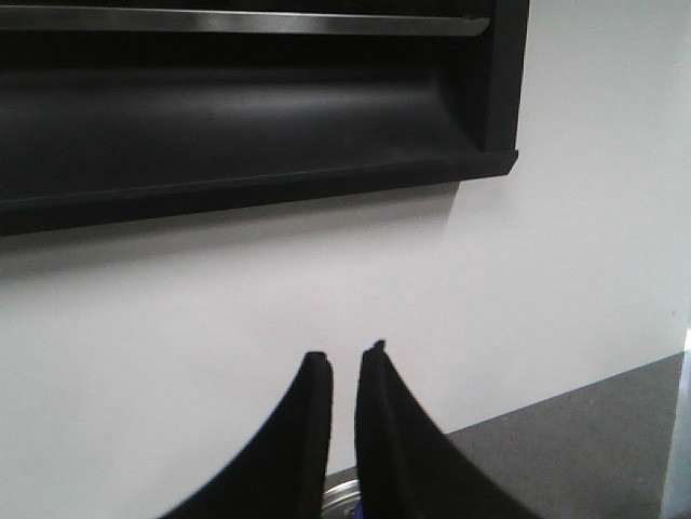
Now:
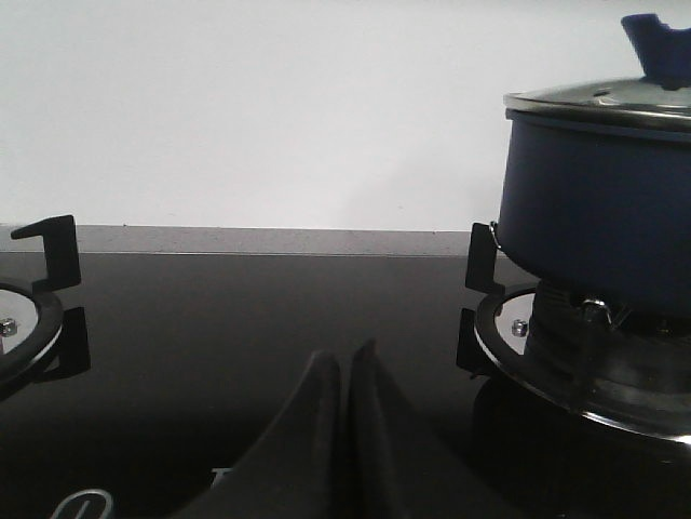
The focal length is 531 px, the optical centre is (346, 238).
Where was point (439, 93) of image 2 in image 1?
[198, 377]
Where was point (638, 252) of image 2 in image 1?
out of view
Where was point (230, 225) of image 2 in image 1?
out of view
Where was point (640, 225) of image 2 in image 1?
out of view
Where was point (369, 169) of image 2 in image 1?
[128, 479]
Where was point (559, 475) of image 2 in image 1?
out of view
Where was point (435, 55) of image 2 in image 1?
[184, 341]
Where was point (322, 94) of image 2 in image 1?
[43, 421]
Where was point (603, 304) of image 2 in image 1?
out of view
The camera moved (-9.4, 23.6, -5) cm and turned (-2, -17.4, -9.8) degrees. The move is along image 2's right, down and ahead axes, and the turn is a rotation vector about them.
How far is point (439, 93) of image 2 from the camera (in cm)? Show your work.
Match in image 1: (198, 377)
Lens distortion: small
Corrected for the turn = (198, 377) rotated by (2, 17.4, 9.8) degrees = (344, 340)
Shift in y = 340 - 93 = 247 px
Pixels from centre = 340 - 238 = 102 px
Depth = (focal length * move down - pixels from centre * move ahead) / shift = (531 * 23.6 - 102 * (-5)) / 247 = (12531.6 - (-510)) / 247 = 13041.6 / 247 = 52.8 cm
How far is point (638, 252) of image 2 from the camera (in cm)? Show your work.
Match in image 1: out of view, so can't triangulate
Depth: about 23.9 cm
